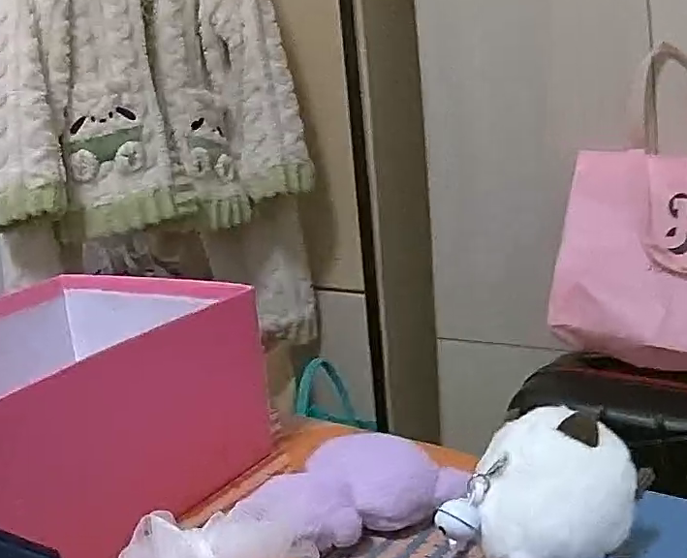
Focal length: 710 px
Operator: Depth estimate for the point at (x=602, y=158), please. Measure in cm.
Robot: It's roughly 90.8 cm from the lens.
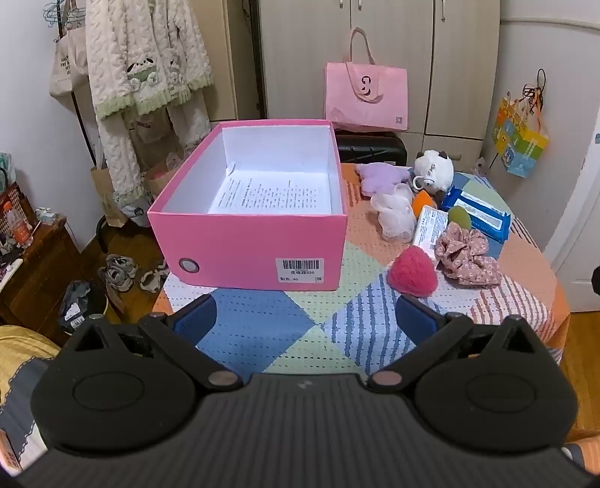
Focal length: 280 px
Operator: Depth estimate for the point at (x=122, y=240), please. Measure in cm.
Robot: It's roughly 136.3 cm from the lens.
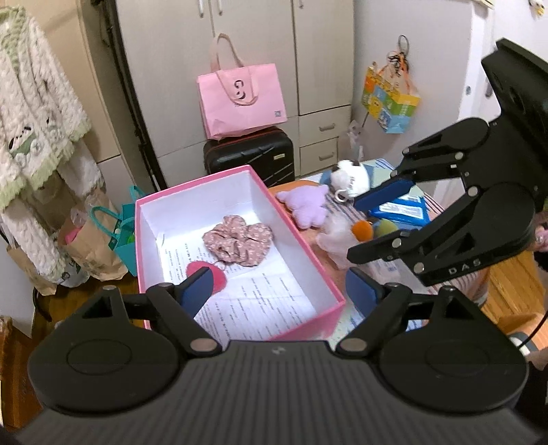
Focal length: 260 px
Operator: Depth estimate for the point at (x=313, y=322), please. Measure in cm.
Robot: It's roughly 23.3 cm from the lens.
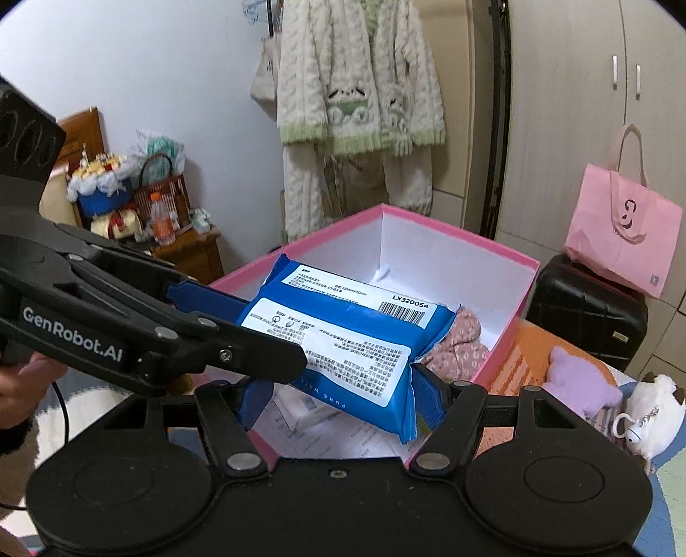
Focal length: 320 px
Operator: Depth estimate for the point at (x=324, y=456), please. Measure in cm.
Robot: It's roughly 23.9 cm from the lens.
